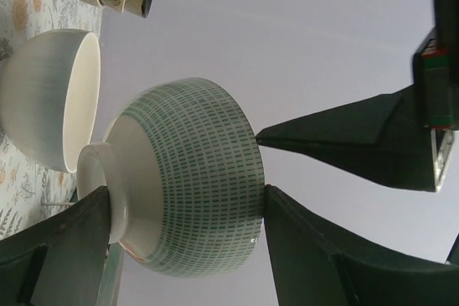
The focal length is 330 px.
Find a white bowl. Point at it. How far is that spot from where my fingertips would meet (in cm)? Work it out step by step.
Where the fingertips would meet: pixel (188, 192), depth ≈ 14.9 cm
White bowl: pixel (44, 89), depth ≈ 21.8 cm
Ahead = object depth - fingertip depth = 21.8 - 14.9 = 6.9 cm
Right of the fingertips ≈ -9.6 cm
Down from the fingertips ≈ -5.9 cm
Total distance = √(ahead² + right² + down²) = √(6.9² + (-9.6)² + (-5.9)²) = 13.2 cm
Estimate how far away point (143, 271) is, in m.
0.82
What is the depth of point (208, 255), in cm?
14.2
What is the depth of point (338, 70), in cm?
68.1
